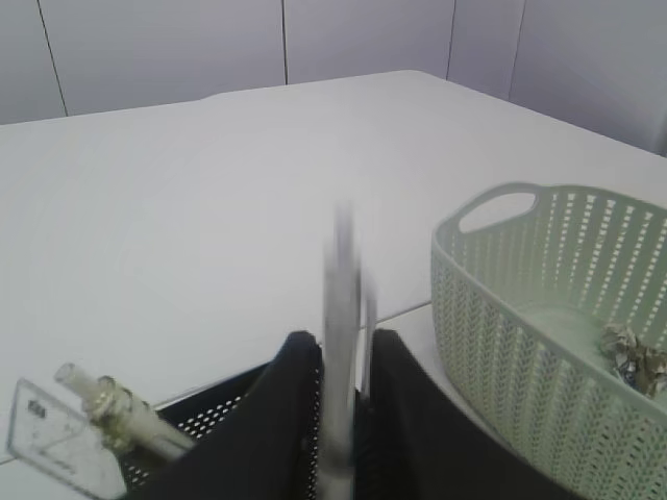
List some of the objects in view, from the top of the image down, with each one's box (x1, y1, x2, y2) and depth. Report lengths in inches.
- light green plastic basket: [431, 183, 667, 500], 14.2 in
- crumpled brown wrapper: [600, 324, 667, 399], 11.8 in
- translucent plastic object: [55, 364, 194, 461], 5.5 in
- translucent plastic object: [7, 379, 126, 500], 4.8 in

